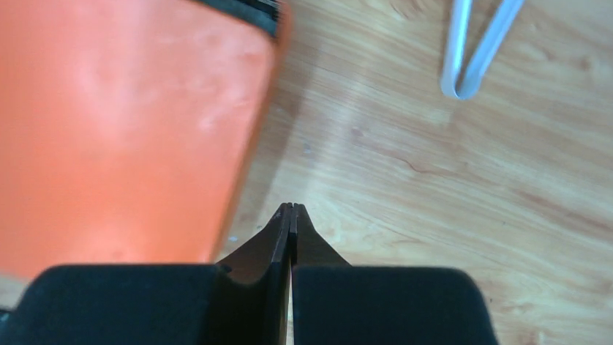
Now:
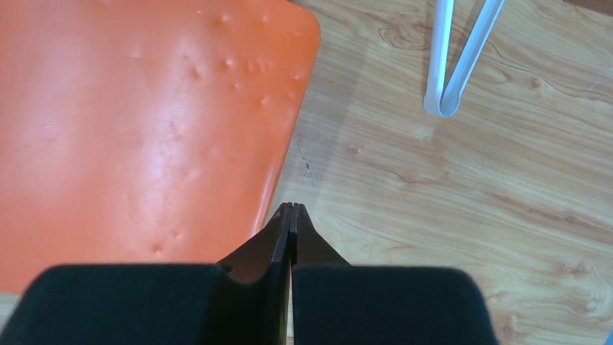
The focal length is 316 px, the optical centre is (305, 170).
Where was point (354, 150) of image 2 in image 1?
[358, 132]
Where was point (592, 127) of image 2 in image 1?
out of view
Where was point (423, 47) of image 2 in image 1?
[443, 20]
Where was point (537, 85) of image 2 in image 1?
[588, 65]
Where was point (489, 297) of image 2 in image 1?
[511, 307]
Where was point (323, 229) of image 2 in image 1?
[321, 213]
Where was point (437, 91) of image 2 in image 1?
[453, 71]
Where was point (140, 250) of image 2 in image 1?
[119, 215]
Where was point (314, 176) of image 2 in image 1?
[313, 158]
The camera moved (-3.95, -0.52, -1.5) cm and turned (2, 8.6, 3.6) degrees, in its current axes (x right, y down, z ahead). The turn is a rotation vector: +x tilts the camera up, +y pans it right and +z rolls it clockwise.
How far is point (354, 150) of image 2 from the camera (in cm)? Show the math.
In image 1: (358, 132)
Lens distortion: small
Corrected for the turn = (358, 132) rotated by (-2, -8.6, -3.6) degrees = (308, 142)
Shift in x = 308 − 354 = -46 px
Pixels from centre = 308 − 305 = 3 px
Depth = (focal length × move right − pixels from centre × move ahead) / shift = (316 × (-3.95) − 3 × (-1.5)) / (-46) = (-1248.2 − (-4.5)) / (-46) = -1243.7 / (-46) = 27.0 cm
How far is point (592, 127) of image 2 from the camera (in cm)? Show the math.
In image 1: out of view, so can't triangulate
Depth by eye ≈ 31.3 cm
